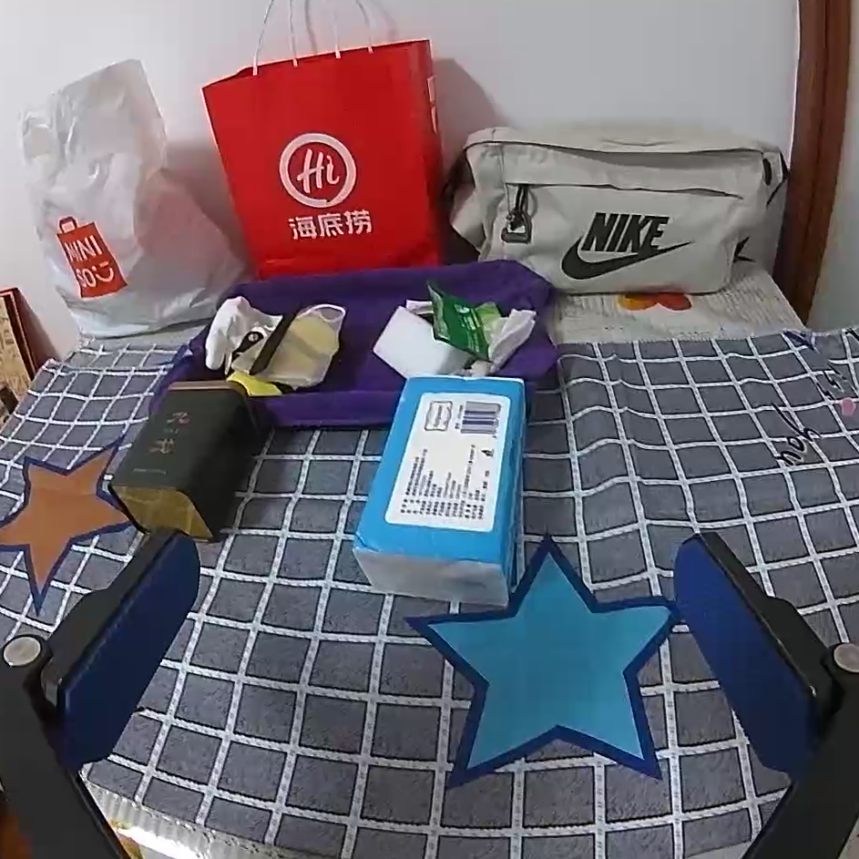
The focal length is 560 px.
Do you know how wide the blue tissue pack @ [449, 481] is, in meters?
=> 0.095 meters
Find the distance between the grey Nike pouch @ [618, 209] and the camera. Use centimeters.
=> 53.8 centimeters
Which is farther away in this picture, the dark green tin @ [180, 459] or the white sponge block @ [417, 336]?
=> The white sponge block
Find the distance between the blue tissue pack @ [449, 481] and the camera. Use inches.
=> 13.4 inches
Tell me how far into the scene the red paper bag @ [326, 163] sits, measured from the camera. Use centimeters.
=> 55.2 centimeters
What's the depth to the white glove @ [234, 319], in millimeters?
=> 546 millimeters
